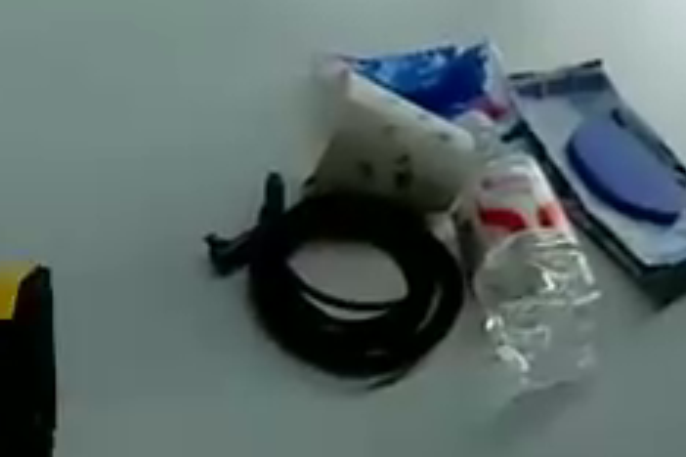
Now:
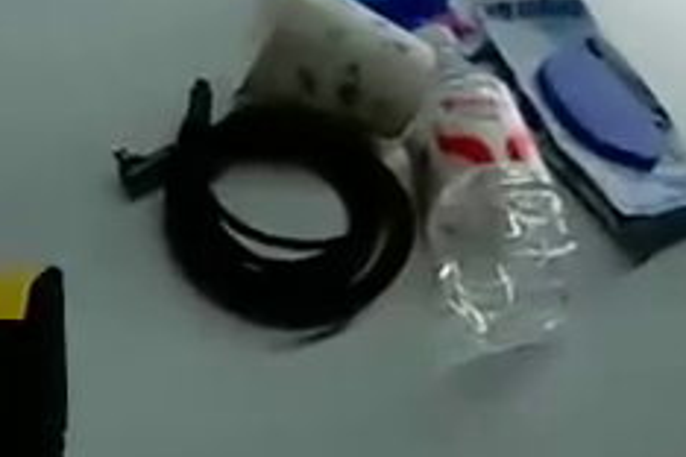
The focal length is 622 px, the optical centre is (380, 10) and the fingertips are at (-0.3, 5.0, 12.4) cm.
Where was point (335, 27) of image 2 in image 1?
[387, 125]
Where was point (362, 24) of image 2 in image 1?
[409, 120]
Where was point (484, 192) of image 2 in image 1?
[521, 255]
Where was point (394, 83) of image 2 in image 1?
[440, 168]
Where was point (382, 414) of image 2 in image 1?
[440, 444]
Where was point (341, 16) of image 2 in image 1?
[391, 114]
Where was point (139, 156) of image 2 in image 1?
[226, 240]
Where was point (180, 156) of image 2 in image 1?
[259, 239]
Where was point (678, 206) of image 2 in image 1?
out of view
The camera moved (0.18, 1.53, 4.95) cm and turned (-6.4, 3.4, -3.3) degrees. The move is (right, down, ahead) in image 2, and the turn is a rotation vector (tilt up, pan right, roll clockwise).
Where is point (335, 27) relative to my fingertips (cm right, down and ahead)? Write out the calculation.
Match in image 1: (387, 125)
Lens distortion: small
With the camera's turn undone = (387, 125) rotated by (6.4, -3.4, 3.3) degrees = (346, 54)
Parallax in y = 54 - 27 = 27 px
Pixels from centre = 54 - 10 = 44 px
Depth = (focal length * move down - pixels from centre * move ahead) / parallax = (622 * 1.53 - 44 * 4.95) / 27 = (951.66 - 217.8) / 27 = 733.86 / 27 = 27.2 cm
Right of the camera = (x - centre x) * depth / focal length = (335 - 380) * 27.2 / 622 = -2.0 cm
Down from the camera = (y - centre y) * depth / focal length = (27 - 10) * 27.2 / 622 = 0.7 cm
Offset = (right, down, depth) - fingertips = (-2.0, 0.7, 27.2) - (-0.3, 5.0, 12.4) = (-1.7, -4.3, 14.8) cm
Between the fingers? no
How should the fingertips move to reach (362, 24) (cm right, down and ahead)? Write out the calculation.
Match in image 1: (409, 120)
Lens distortion: small
With the camera's turn undone = (409, 120) rotated by (6.4, -3.4, 3.3) degrees = (368, 50)
Parallax in y = 50 - 24 = 26 px
Pixels from centre = 50 - 10 = 40 px
Depth = (focal length * move down - pixels from centre * move ahead) / parallax = (622 * 1.53 - 40 * 4.95) / 26 = (951.66 - 198) / 26 = 753.66 / 26 = 29.0 cm
Right of the camera = (x - centre x) * depth / focal length = (362 - 380) * 29.0 / 622 = -0.8 cm
Down from the camera = (y - centre y) * depth / focal length = (24 - 10) * 29.0 / 622 = 0.7 cm
Offset = (right, down, depth) - fingertips = (-0.8, 0.7, 29.0) - (-0.3, 5.0, 12.4) = (-0.5, -4.3, 16.6) cm
Between the fingers? no
